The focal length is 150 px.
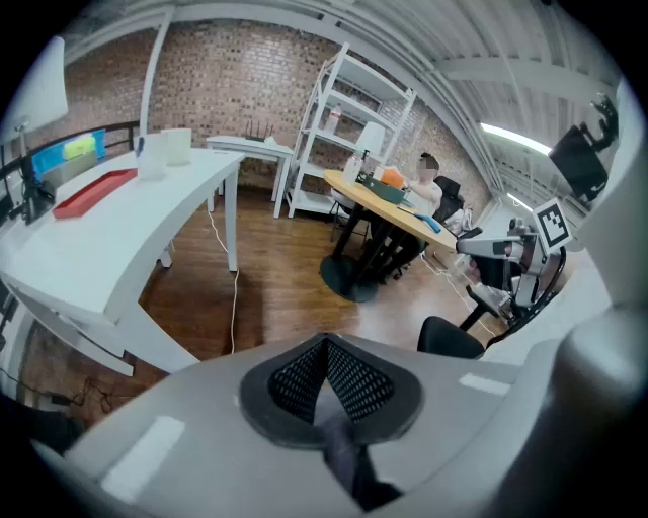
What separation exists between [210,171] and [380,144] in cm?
96.7

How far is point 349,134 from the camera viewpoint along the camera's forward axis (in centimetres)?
187.4

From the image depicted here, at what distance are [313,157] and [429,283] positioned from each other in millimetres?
2500

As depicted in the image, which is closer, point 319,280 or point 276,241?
point 319,280

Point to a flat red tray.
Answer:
(93, 192)

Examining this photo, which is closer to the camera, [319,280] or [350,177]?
[350,177]

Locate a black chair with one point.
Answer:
[450, 337]

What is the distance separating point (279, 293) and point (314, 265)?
44.6 centimetres

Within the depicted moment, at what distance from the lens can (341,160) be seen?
2.140 meters

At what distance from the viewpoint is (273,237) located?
1480mm

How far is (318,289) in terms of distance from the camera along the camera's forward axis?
1.199 m

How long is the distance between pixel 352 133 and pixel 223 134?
1803 millimetres

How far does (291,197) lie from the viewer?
2082 mm

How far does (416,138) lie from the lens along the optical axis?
7.245 feet

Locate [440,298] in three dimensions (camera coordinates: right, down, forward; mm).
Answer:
(1585, 545, 1763)

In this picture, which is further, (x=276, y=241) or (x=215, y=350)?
(x=276, y=241)

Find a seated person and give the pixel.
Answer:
[430, 182]

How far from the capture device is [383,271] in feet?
5.020

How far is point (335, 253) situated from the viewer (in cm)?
147.1

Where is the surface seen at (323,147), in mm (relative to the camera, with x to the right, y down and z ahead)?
(-16, -1633, 1939)
